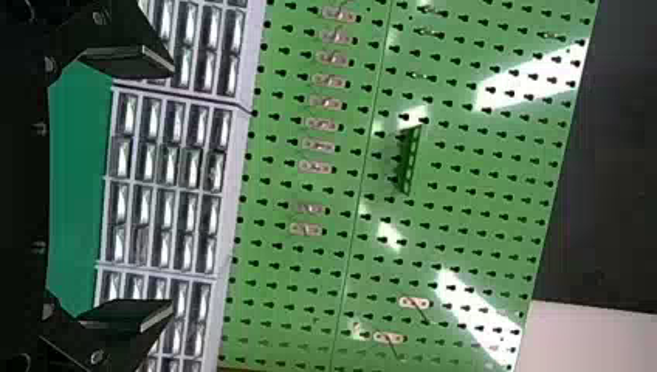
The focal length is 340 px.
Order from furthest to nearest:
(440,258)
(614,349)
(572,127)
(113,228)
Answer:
(614,349) > (572,127) > (440,258) > (113,228)

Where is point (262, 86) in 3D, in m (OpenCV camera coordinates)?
(-0.153, -0.235, 0.761)

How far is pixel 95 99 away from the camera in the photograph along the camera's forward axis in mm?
561

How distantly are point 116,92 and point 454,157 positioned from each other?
724mm

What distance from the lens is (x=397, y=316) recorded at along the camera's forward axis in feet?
2.77

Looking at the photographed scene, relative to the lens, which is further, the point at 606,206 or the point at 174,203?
the point at 606,206

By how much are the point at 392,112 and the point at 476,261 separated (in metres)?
0.43

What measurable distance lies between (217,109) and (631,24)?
1069 mm

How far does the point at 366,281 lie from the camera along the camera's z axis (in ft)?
2.72

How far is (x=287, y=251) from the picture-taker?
0.81 meters

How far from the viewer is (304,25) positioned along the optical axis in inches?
29.63

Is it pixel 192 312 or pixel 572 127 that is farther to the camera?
pixel 572 127

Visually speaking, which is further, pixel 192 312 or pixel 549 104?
pixel 549 104

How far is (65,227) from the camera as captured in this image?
1.789ft

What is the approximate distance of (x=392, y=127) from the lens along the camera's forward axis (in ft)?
2.60

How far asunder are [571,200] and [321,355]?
2.614 ft

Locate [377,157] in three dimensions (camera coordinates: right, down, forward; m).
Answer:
(0.114, -0.077, 0.812)

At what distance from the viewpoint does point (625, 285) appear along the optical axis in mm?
964

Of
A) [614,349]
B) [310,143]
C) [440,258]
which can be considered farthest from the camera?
[614,349]

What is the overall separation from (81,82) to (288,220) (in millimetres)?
472

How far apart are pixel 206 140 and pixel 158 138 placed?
8.6 cm

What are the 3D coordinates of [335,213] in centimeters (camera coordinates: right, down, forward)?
(1.3, 5.7, 80.5)

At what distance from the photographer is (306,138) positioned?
0.78 metres
